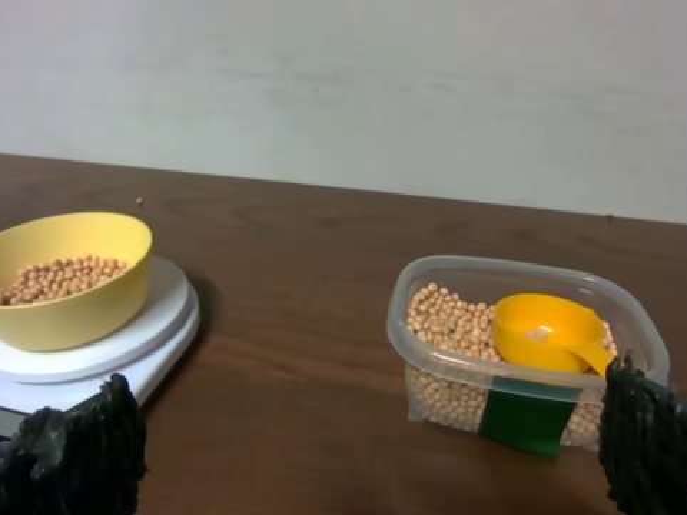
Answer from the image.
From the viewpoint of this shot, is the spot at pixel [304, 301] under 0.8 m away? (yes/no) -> yes
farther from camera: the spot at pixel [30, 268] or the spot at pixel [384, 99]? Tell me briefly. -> The spot at pixel [384, 99] is deeper.
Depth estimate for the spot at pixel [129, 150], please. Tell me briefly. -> About 0.680 m.
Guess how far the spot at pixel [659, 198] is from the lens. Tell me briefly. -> Approximately 0.553 m.
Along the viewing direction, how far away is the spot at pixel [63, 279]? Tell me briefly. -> Around 0.344 m.
